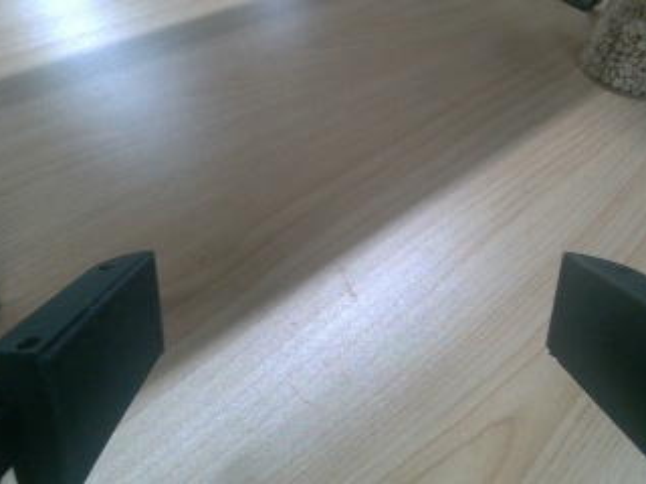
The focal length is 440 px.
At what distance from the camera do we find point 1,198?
0.677 feet

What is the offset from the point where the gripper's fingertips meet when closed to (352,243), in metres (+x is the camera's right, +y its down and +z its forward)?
(0.005, -0.007, 0.085)

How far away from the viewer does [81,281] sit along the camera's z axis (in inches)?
3.22

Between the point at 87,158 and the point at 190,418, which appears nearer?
the point at 190,418

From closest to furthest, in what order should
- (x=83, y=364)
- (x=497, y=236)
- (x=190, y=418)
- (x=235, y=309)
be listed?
(x=83, y=364) < (x=190, y=418) < (x=235, y=309) < (x=497, y=236)

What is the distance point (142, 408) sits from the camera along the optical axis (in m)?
0.15

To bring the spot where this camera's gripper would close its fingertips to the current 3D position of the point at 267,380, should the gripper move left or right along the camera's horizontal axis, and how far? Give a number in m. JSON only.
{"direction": "left", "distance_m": 0.028}

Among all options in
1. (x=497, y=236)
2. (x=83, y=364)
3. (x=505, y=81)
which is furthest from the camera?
(x=505, y=81)

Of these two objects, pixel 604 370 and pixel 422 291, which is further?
pixel 422 291

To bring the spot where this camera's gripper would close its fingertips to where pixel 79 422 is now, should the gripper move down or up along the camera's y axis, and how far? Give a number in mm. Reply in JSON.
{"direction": "down", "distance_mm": 21}

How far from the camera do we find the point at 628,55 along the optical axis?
26.8 centimetres

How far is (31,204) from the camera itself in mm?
205

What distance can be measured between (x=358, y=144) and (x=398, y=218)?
57 mm

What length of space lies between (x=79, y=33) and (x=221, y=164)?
0.579 feet

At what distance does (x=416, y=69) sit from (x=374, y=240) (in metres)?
0.15

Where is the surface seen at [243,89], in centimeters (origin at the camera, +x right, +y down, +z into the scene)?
(-4.9, -9.4, 26.9)

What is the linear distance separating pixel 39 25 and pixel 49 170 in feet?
0.53

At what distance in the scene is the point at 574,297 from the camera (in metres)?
0.09

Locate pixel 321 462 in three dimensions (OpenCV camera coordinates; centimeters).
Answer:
(0.0, 7.2, 14.2)

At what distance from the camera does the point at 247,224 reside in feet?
0.66

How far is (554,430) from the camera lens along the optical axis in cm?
15.2

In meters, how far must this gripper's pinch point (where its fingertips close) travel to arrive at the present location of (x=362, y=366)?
0.06

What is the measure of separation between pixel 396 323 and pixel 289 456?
6.4 cm

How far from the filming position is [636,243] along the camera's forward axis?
206 mm

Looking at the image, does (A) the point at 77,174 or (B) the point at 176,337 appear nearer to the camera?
(B) the point at 176,337

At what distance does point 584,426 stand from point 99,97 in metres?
0.29

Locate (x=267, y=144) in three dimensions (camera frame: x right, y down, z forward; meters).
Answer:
(-0.030, -0.053, 0.238)
